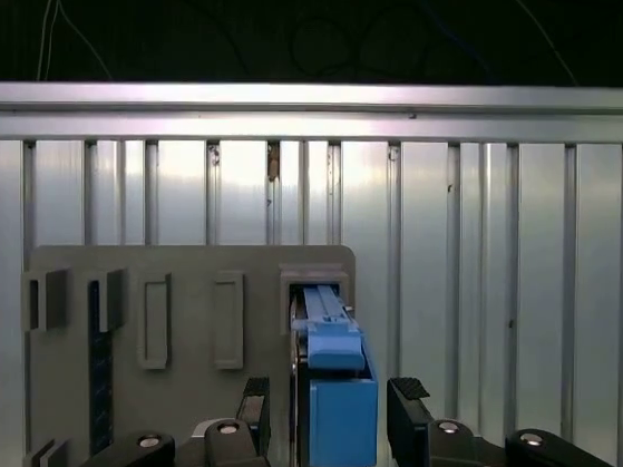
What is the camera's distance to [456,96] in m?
0.292

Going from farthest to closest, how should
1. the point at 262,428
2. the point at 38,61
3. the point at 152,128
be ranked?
the point at 38,61
the point at 152,128
the point at 262,428

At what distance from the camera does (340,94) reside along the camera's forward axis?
0.950ft

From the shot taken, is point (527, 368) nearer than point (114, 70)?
Yes

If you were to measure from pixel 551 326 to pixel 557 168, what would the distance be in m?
0.107

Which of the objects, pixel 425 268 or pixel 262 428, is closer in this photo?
pixel 262 428

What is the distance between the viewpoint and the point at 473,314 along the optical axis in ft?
0.987

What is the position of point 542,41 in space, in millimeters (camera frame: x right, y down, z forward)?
(600, -499, 1143)

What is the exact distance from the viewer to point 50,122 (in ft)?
0.928

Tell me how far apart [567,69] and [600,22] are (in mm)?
153

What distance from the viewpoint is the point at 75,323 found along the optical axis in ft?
0.915

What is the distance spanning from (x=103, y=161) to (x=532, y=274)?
0.296 meters

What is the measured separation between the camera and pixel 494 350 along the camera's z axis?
30.2 cm

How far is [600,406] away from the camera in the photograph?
306 millimetres

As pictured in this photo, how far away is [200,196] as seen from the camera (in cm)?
28.9

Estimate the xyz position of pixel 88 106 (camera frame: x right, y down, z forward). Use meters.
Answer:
(-0.146, -0.083, 0.283)

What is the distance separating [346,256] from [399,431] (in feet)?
0.526

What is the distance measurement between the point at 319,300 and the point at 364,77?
1021 mm

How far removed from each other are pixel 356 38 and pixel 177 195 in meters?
0.979

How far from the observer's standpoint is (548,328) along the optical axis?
11.93 inches

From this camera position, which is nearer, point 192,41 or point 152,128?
point 152,128

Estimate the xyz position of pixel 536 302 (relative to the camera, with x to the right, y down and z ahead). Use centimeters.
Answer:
(15.3, 4.7, 30.2)

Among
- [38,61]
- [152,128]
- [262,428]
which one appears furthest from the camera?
[38,61]
